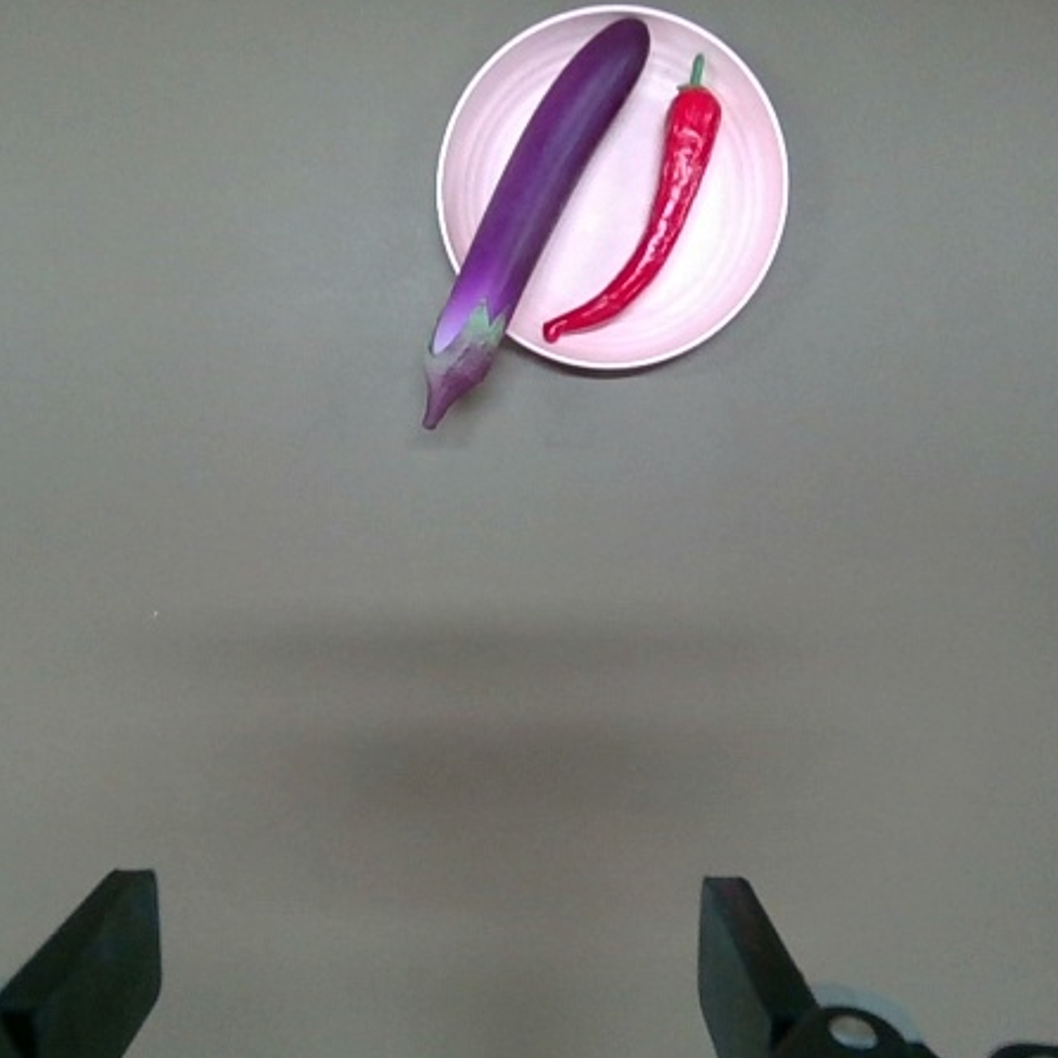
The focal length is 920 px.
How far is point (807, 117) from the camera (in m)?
0.53
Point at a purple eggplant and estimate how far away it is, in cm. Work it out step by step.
Pixel: (587, 96)
Endpoints: (427, 403), (624, 19)
Span in the image = sqrt((624 - 427)^2 + (403 - 19)^2) = 432 px
Physical span: about 23.6 cm
Distance from the camera = focal length * physical span / span in the image = 920 * 23.6 / 432 = 50.3 cm
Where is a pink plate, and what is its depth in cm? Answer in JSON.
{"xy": [724, 252], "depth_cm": 53.4}
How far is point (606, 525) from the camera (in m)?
0.56
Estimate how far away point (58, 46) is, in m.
0.54
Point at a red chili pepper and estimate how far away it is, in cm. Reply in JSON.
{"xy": [691, 126], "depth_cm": 50.2}
